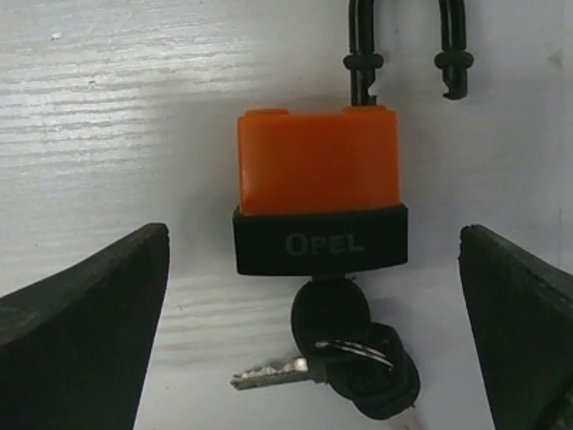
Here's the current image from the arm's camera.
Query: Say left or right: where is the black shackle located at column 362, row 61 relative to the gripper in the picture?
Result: right
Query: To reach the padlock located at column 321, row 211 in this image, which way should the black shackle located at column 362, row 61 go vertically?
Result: down
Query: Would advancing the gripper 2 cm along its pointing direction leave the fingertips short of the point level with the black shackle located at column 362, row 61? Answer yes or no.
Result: yes
